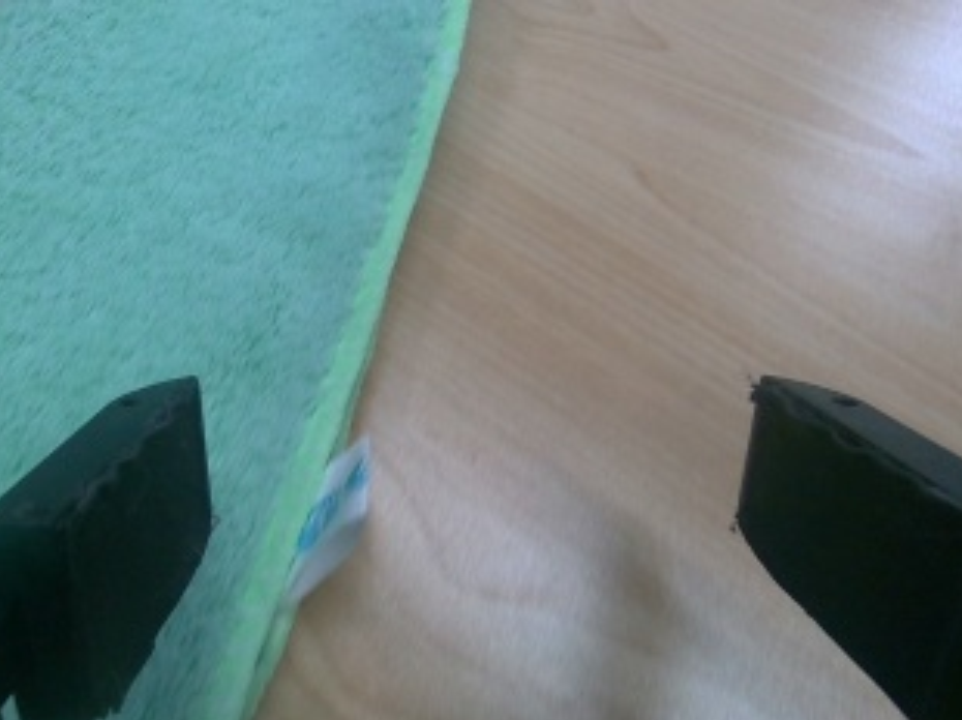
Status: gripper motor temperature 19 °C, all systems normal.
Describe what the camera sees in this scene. A green, fuzzy cloth with a lighter green edge lies on a light wood-grain surface, with a small white and blue tag sticking out from its edge. Two dark gripper fingers reach in from the lower left and lower right. The right side of the surface is bare, with some light reflecting off it.
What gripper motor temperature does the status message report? The gripper motor temperature is 19 °C.
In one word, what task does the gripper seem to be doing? Folding
